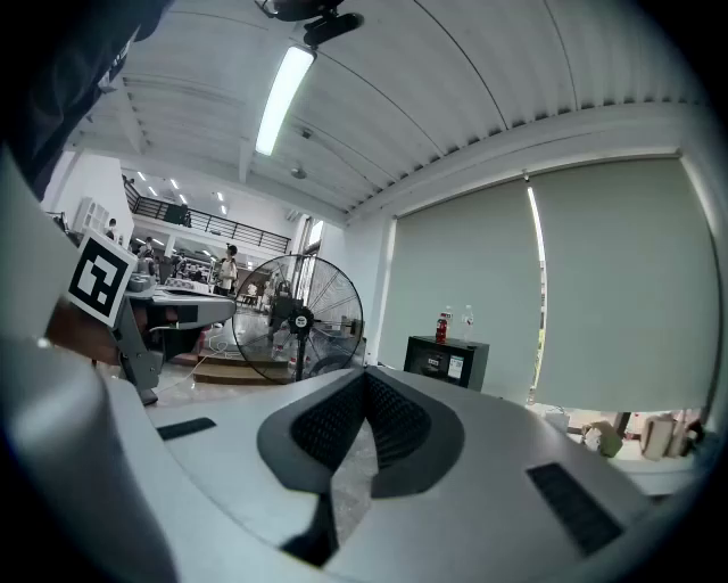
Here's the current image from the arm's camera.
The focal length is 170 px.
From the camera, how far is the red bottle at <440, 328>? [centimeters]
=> 100 cm
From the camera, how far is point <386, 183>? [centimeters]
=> 228 cm
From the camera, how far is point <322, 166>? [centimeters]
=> 206 cm
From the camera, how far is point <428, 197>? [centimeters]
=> 195 cm
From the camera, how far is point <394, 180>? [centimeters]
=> 219 cm
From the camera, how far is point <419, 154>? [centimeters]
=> 166 cm
